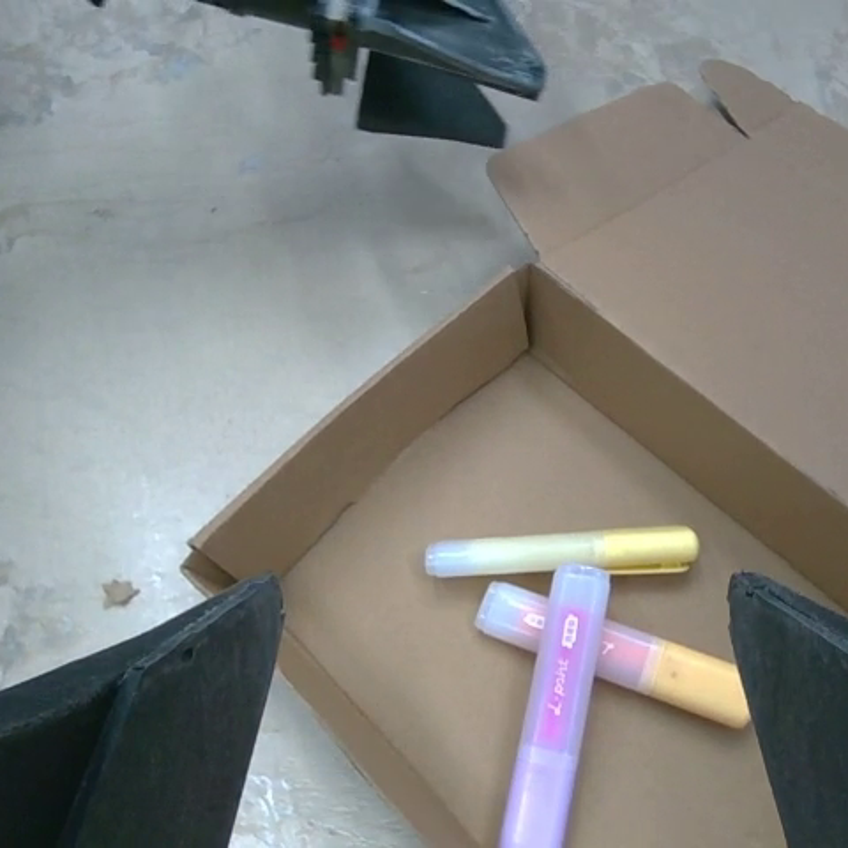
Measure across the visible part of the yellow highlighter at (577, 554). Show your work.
Physical size ≈ 11.7 cm
Edges: (426, 563), (697, 548)
Size in the image = √((697 − 426)² + (563 − 548)²) = 271 px
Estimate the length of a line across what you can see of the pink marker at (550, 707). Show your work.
Physical size ≈ 2.3 cm
Edges: (528, 703), (586, 715)
Size in the image = √((586 − 528)² + (715 − 703)²) = 59 px
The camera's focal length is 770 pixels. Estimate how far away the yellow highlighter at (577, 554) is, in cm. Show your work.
Distance = focal length × physical size / size in the image = 770 × 11.7 / 271 = 33.2 cm
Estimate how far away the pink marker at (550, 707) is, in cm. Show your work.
Distance = focal length × physical size / size in the image = 770 × 2.3 / 59 = 30.0 cm
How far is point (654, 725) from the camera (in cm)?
31.7
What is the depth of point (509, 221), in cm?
43.8
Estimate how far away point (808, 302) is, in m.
0.36
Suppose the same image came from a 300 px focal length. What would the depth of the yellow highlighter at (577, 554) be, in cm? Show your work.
Distance = focal length × physical size / size in the image = 300 × 11.7 / 271 = 13.0 cm
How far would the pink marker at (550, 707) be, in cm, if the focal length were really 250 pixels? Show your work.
Distance = focal length × physical size / size in the image = 250 × 2.3 / 59 = 9.7 cm
